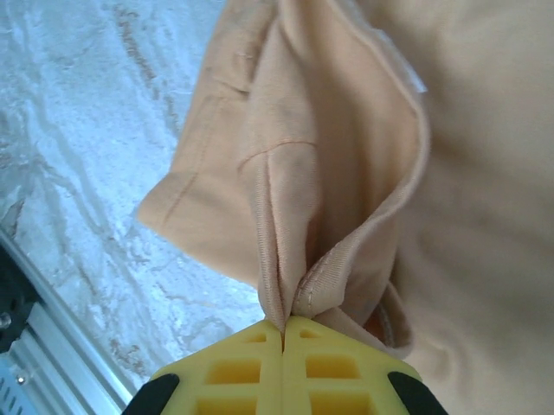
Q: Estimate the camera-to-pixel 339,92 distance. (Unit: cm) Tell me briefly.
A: Its depth is about 14.7 centimeters.
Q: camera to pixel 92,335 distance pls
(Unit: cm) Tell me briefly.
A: The camera is 25.1 centimeters from pixel 92,335.
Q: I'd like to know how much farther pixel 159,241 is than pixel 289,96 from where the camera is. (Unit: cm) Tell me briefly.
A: By about 9.3 centimeters.
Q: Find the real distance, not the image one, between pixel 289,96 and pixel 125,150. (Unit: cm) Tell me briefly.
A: 15.6 centimeters
